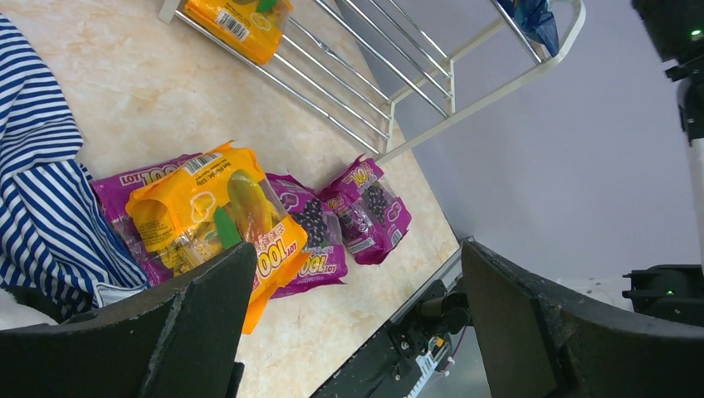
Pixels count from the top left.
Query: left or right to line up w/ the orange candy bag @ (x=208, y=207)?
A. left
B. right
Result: A.
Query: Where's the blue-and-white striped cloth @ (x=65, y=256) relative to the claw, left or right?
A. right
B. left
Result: B.
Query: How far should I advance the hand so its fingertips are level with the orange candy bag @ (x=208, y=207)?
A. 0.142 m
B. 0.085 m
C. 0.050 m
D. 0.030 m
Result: A.
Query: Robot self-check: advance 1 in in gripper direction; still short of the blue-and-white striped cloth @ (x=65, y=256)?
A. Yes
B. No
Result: A.
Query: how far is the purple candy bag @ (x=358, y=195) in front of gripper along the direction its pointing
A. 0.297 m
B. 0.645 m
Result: A.
